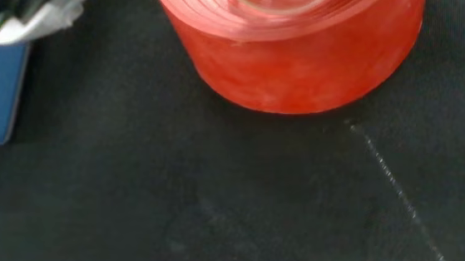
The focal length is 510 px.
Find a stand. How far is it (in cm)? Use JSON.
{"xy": [303, 48], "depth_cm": 15.1}
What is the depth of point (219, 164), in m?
0.188
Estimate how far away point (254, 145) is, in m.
0.187
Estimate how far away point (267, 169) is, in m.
0.182
